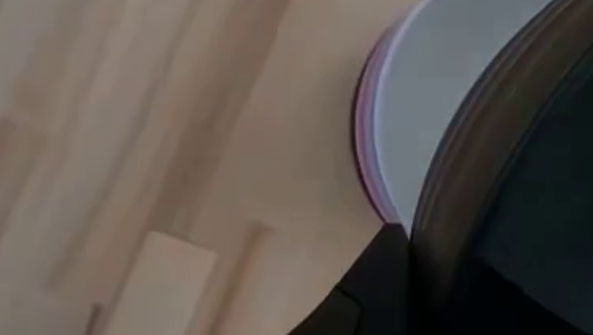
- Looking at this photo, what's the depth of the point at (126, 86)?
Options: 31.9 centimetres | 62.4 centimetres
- 31.9 centimetres
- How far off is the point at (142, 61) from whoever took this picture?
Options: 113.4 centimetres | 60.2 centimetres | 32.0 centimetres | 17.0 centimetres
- 32.0 centimetres
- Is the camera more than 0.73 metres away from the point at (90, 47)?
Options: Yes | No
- No
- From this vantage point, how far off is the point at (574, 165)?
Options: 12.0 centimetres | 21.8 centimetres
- 12.0 centimetres
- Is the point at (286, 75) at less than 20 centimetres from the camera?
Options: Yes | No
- No
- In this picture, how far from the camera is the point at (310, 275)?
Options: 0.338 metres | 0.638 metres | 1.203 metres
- 0.338 metres
